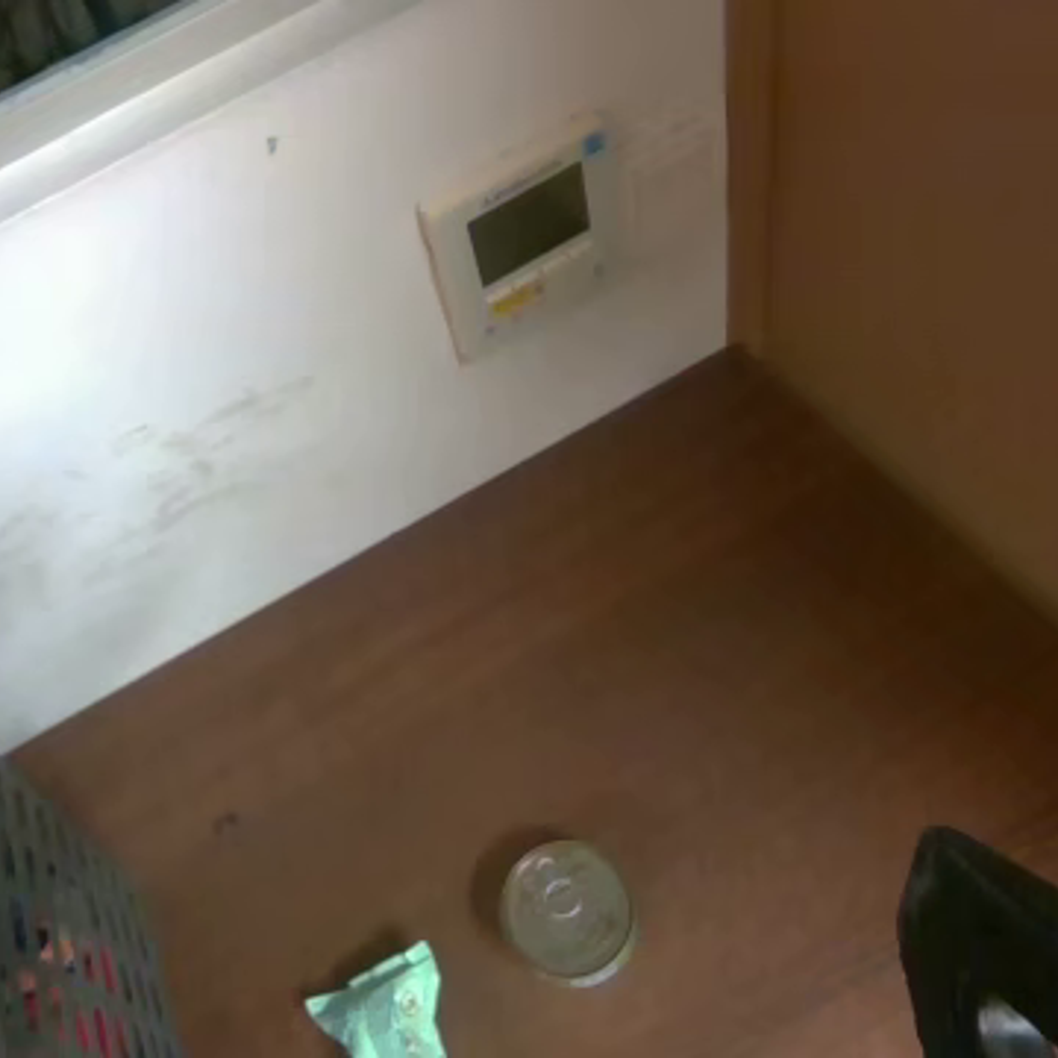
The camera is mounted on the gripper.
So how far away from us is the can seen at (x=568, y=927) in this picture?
529 millimeters
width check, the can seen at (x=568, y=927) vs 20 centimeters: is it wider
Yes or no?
no
